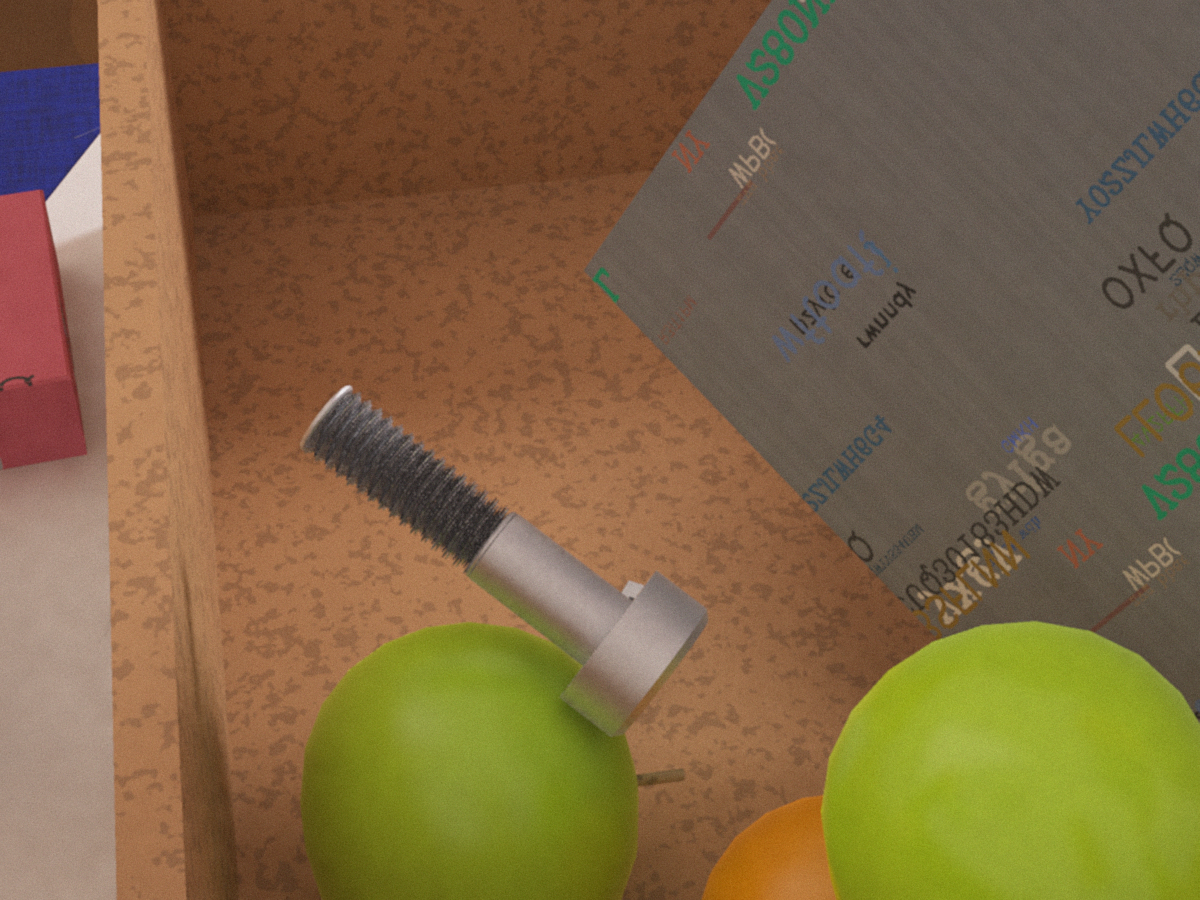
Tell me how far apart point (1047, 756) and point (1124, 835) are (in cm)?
1.6

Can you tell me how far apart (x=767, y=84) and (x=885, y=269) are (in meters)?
0.042

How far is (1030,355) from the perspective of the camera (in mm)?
426

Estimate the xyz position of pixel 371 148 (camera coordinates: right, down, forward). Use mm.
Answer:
(-65, -85, 642)

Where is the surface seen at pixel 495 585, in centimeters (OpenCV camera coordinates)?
(-2.0, 2.5, 42.7)

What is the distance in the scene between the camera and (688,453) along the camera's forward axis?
22.80 inches

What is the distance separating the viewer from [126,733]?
1.197 ft

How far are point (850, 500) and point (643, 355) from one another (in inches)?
5.71

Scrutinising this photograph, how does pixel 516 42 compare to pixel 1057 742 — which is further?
pixel 516 42

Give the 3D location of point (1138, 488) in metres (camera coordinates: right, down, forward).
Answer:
(0.101, 0.007, 0.424)

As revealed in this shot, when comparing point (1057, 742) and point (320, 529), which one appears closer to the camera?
point (1057, 742)

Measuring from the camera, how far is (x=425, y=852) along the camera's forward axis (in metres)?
0.419

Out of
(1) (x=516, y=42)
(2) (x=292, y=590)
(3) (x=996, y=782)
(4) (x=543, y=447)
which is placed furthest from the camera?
(1) (x=516, y=42)

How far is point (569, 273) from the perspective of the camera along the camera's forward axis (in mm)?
630

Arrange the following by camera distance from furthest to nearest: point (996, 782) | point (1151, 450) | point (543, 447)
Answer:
point (543, 447), point (1151, 450), point (996, 782)

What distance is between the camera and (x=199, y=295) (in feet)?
2.044

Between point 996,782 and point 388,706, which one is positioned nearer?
point 996,782

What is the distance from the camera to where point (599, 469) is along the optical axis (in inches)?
22.63

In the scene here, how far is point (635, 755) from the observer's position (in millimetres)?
509

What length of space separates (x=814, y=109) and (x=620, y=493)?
6.37 inches

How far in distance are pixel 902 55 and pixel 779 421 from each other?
9.2cm

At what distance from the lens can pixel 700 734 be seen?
0.514m
